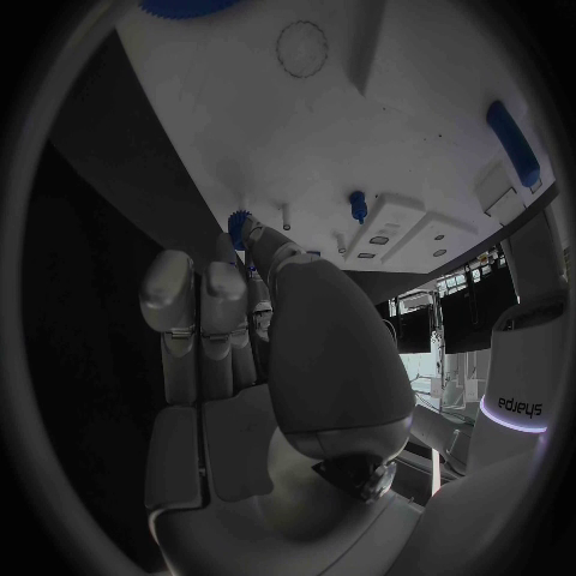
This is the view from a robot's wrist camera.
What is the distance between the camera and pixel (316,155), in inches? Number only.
3.7
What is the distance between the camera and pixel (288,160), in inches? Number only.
3.8
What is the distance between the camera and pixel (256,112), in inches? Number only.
2.6
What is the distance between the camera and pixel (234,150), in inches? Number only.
3.5
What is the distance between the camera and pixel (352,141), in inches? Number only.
3.1
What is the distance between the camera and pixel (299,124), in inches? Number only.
2.9
